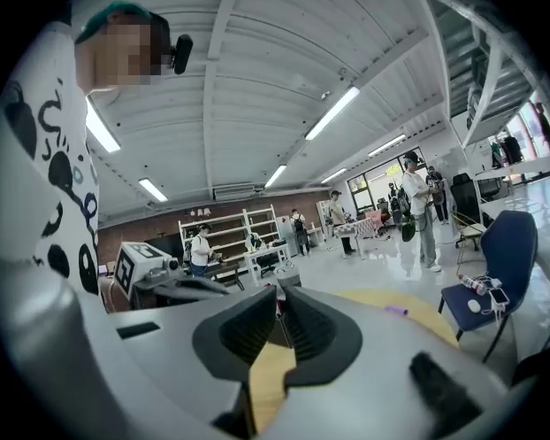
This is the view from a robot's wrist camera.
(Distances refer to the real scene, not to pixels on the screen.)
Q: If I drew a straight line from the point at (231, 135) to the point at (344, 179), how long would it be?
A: 15 feet
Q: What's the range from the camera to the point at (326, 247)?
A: 15 feet
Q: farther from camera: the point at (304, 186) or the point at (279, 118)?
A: the point at (304, 186)
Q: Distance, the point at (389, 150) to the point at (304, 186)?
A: 12 feet
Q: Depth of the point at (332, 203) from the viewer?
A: 10 feet
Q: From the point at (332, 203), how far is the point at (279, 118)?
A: 7 feet
